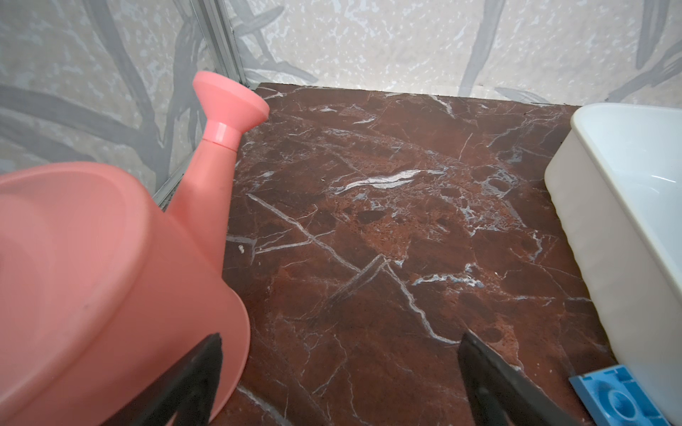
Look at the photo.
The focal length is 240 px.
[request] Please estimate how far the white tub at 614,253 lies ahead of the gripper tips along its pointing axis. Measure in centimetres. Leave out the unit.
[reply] 6.2
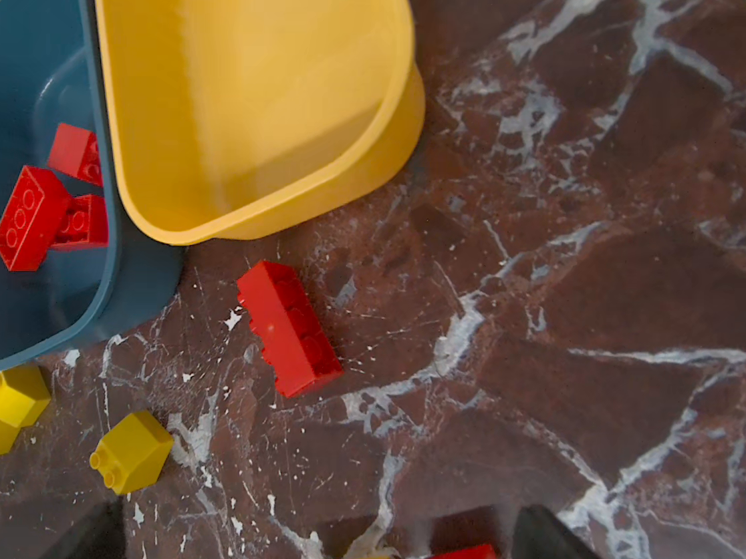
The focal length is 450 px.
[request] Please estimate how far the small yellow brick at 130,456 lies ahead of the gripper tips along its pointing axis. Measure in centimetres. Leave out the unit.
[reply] 13.4
